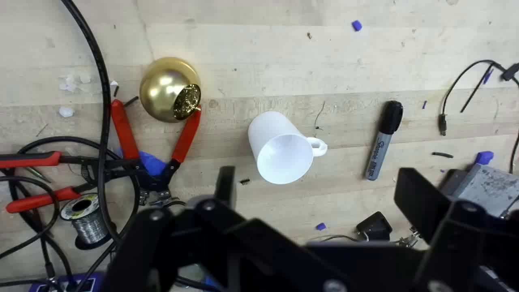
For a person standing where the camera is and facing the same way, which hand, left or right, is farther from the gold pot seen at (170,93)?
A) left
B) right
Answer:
B
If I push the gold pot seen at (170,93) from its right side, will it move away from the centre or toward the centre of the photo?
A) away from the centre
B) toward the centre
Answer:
A
